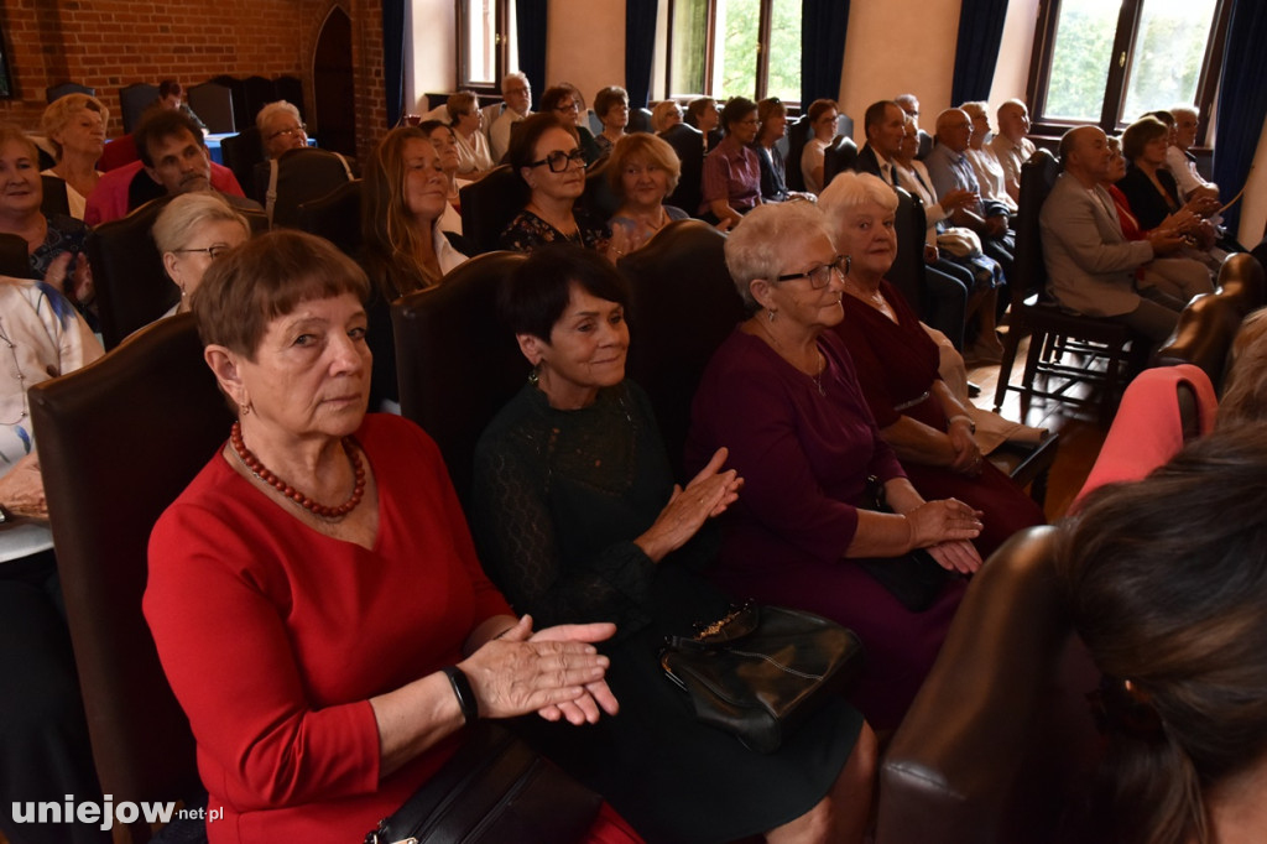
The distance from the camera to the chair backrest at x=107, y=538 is 153.6 cm.
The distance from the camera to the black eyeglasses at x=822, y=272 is 230.1 cm.
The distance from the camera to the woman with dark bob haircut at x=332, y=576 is 157.7 cm.
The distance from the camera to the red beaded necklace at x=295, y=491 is 159.5 cm.
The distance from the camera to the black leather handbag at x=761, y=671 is 182.6 cm.
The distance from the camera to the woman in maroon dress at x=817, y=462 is 224.4 cm.
